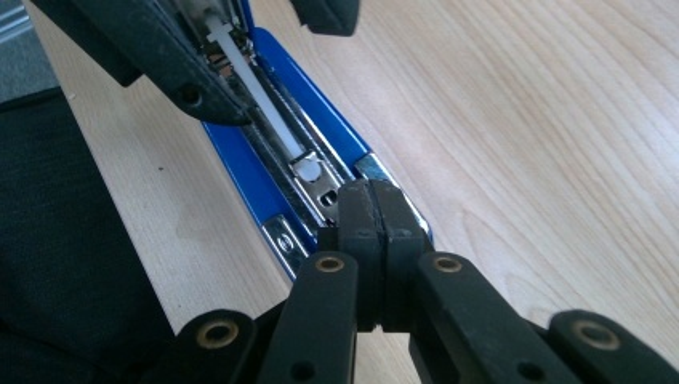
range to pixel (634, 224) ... 144 mm
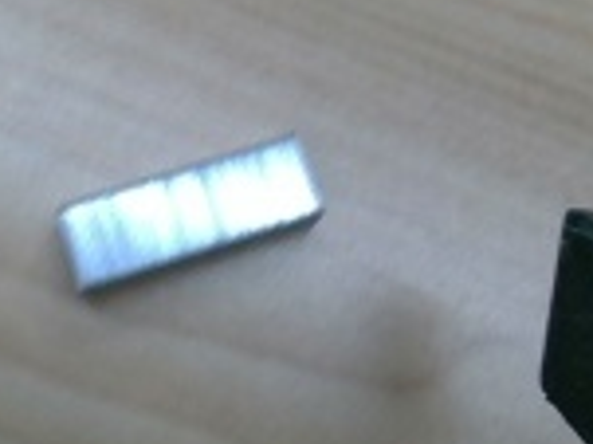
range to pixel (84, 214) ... 117 mm
